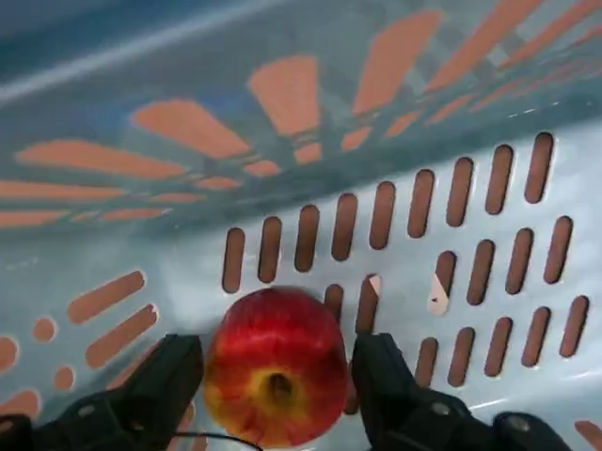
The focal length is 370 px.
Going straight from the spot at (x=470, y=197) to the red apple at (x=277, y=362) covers 0.13 m.
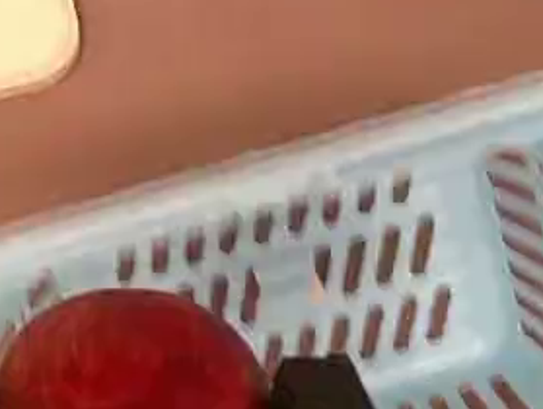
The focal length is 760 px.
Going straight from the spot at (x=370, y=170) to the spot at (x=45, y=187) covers 0.24 m.
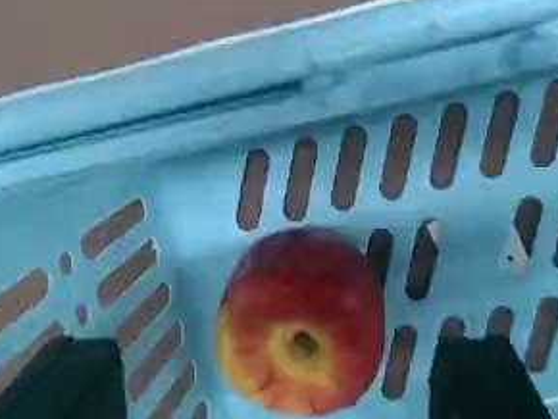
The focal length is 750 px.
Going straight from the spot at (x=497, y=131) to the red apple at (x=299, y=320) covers 0.11 m.
